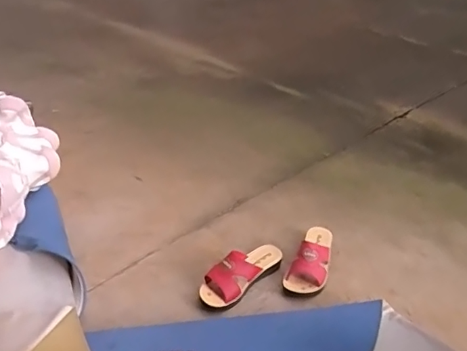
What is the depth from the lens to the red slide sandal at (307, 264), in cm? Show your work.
Opposite edges: (329, 230), (296, 294)
Actual span parallel to the image plane: about 16.7 cm
Span in the image = sqrt((329 - 296)^2 + (294 - 230)^2) = 72 px
Focal length: about 470 px
Depth = focal length * actual span / span in the image = 470 * 16.7 / 72 = 109.0 cm
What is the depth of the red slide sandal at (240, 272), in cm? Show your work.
Opposite edges: (205, 304), (272, 244)
Actual span parallel to the image plane: about 20.2 cm
Span in the image = sqrt((272 - 205)^2 + (304 - 244)^2) = 90 px
Depth = focal length * actual span / span in the image = 470 * 20.2 / 90 = 105.5 cm
